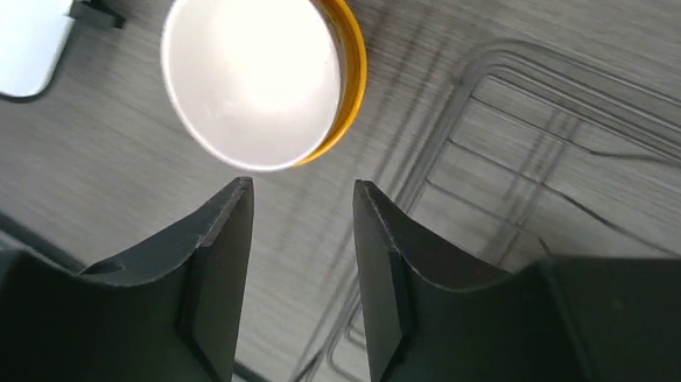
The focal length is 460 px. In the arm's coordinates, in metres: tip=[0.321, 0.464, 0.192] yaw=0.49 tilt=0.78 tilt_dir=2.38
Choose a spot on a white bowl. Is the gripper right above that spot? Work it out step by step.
White bowl: at (250, 55)
Spot straight below the gripper: (380, 127)
Error right in the picture ≈ -0.069 m
Error up in the picture ≈ 0.048 m
Picture right, in the arm's axes = (cos(yaw), sin(yaw)) = (cos(0.49), sin(0.49)) = (0.882, 0.471)
Picture up, in the arm's axes = (-sin(yaw), cos(yaw)) = (-0.471, 0.882)
Move = error right · picture right + error up · picture up = -0.069 · (0.882, 0.471) + 0.048 · (-0.471, 0.882) = (-0.083, 0.010) m
Target = tip + move = (0.321, 0.464) + (-0.083, 0.010) = (0.238, 0.474) m
Distance to move = √((-0.083)² + 0.010²) = 0.084 m
Lined up (within 0.02 m)? 0.084 ≥ 0.02, so no
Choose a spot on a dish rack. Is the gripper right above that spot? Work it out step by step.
Dish rack: at (549, 156)
Spot straight below the gripper: (380, 127)
Error right in the picture ≈ 0.108 m
Error up in the picture ≈ -0.014 m
Picture right, in the arm's axes = (cos(yaw), sin(yaw)) = (cos(0.49), sin(0.49)) = (0.882, 0.471)
Picture up, in the arm's axes = (-sin(yaw), cos(yaw)) = (-0.471, 0.882)
Move = error right · picture right + error up · picture up = 0.108 · (0.882, 0.471) + (-0.014) · (-0.471, 0.882) = (0.102, 0.039) m
Target = tip + move = (0.321, 0.464) + (0.102, 0.039) = (0.423, 0.503) m
Distance to move = √(0.102² + 0.039²) = 0.109 m
Lined up (within 0.02 m)? 0.109 ≥ 0.02, so no
